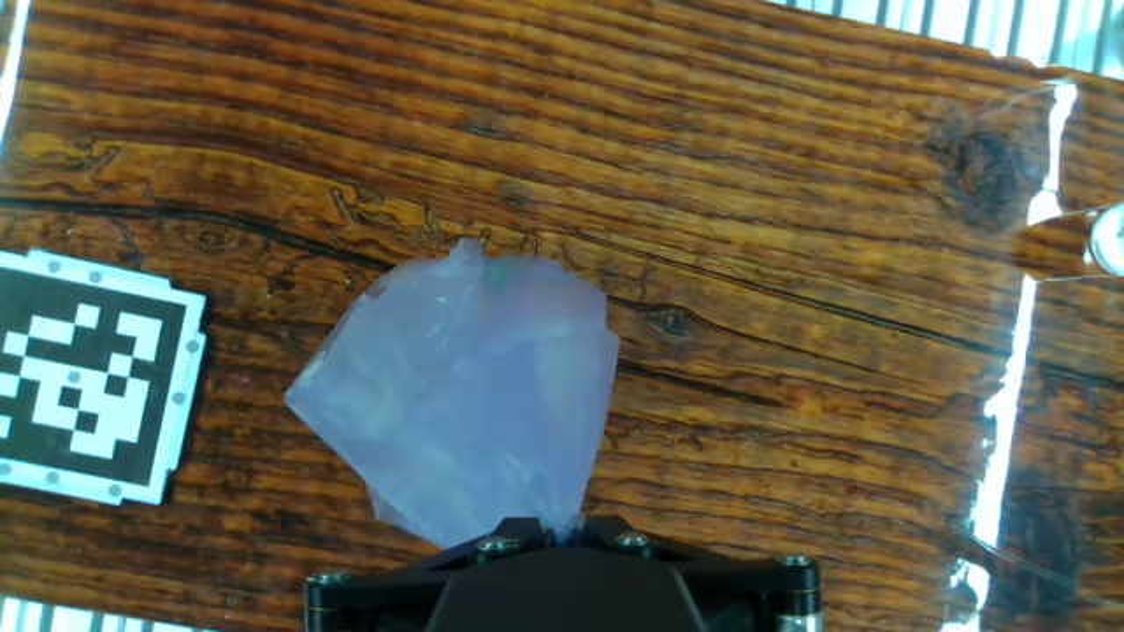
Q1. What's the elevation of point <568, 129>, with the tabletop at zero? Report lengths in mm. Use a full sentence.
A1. Relative to the tabletop, the height of point <568, 129> is 0 mm.

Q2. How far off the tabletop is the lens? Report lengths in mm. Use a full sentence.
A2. The camera is 672 mm above the tabletop.

